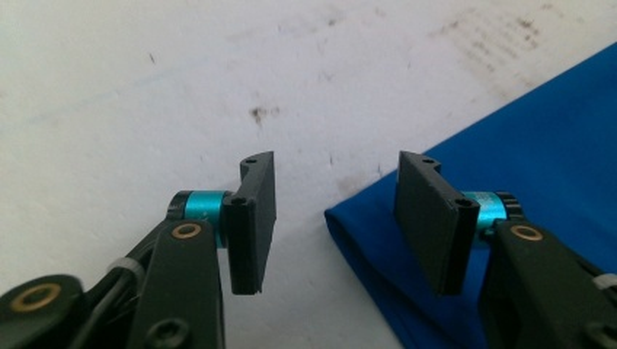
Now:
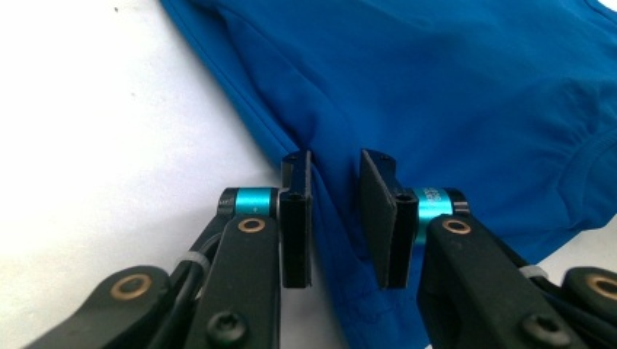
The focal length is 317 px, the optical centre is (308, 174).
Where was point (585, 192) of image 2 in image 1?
out of view
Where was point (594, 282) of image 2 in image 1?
out of view
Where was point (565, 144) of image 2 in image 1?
out of view
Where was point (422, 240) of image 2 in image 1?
on the gripper
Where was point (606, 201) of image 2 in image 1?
out of view
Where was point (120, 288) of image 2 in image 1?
on the gripper
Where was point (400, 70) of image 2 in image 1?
[563, 201]
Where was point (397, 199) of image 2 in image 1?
on the gripper
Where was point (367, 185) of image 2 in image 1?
on the gripper
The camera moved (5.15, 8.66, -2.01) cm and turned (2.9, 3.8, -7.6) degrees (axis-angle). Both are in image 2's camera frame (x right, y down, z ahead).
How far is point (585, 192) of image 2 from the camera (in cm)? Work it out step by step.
In image 1: out of view, so can't triangulate
Depth ~ 16.1 cm
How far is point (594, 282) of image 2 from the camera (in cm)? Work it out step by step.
In image 1: out of view, so can't triangulate
Depth ~ 5.8 cm
